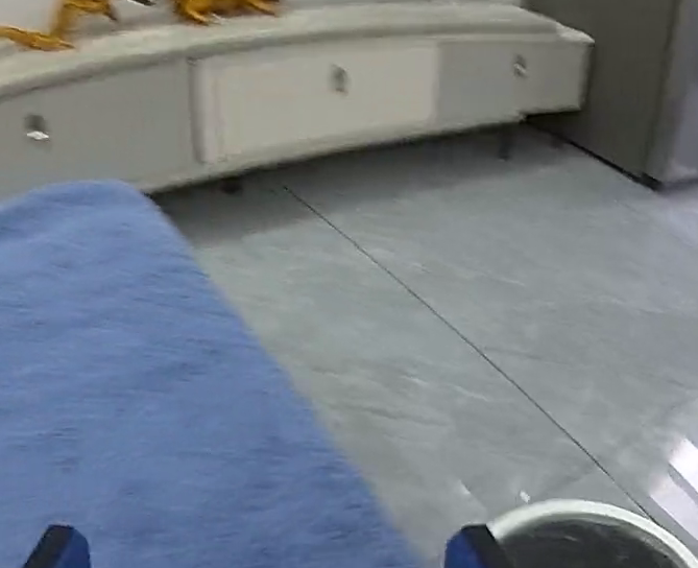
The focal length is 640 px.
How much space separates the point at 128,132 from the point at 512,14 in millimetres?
1144

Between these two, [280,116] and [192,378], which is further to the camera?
[280,116]

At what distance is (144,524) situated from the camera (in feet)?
0.727

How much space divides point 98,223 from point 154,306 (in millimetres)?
104

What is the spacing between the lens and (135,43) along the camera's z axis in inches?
44.73

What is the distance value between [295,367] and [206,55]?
62.8 centimetres

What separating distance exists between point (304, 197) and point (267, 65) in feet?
1.126

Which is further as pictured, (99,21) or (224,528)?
(99,21)

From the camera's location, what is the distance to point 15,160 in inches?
40.83

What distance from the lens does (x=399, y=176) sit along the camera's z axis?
1.626 metres

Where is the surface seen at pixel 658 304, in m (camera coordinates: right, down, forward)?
(0.666, 0.026, 1.260)

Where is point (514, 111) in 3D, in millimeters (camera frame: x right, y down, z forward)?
(466, -484, 1701)

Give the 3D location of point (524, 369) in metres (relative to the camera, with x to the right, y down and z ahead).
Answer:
(0.299, 0.138, 1.053)

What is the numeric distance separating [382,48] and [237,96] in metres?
0.359

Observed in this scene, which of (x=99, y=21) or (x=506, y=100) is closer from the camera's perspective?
(x=99, y=21)

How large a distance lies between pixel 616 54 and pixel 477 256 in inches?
34.77

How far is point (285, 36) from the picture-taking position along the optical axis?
1240 mm

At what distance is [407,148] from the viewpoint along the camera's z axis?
176.9 cm

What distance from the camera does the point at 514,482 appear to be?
0.847 meters

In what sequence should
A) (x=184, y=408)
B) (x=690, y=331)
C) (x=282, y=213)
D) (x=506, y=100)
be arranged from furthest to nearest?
1. (x=506, y=100)
2. (x=282, y=213)
3. (x=690, y=331)
4. (x=184, y=408)

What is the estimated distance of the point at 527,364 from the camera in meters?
1.060

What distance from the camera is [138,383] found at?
28.3cm

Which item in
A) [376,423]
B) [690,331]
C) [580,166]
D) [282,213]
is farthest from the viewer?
[580,166]
